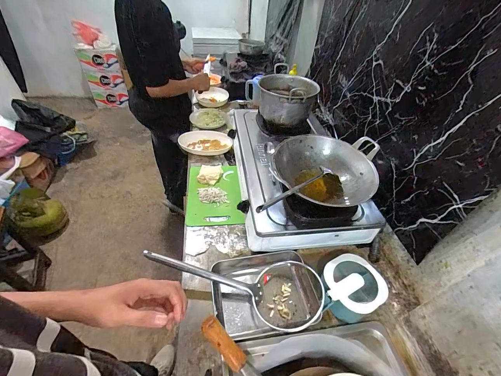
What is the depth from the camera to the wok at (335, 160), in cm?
70.9
